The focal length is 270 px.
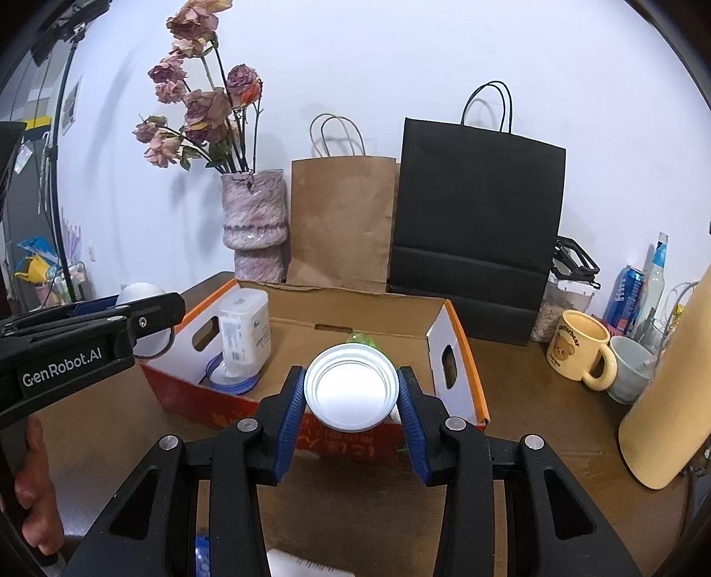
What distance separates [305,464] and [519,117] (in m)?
0.59

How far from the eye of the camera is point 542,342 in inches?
15.11

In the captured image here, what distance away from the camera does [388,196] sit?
16.47 inches

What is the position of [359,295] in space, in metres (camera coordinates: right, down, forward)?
(0.011, -0.008, 0.382)

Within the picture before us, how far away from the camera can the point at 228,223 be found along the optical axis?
447mm

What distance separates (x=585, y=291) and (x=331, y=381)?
1.423 feet

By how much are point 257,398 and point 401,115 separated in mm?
492

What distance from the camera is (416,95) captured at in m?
0.37

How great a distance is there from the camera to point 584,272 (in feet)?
1.00

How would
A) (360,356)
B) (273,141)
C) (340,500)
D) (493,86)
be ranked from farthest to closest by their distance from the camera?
(273,141), (493,86), (340,500), (360,356)

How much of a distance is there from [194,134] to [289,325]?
351mm

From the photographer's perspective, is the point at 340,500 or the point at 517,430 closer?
the point at 340,500

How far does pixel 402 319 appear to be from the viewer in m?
0.39

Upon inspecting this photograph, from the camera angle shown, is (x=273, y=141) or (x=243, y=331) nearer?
(x=243, y=331)

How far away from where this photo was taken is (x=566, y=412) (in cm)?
24.4

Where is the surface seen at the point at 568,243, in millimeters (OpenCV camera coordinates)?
(381, -101, 360)

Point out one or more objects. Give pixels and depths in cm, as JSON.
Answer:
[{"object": "white round lid", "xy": [350, 389], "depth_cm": 10.7}]

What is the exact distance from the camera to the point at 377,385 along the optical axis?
10.7 cm
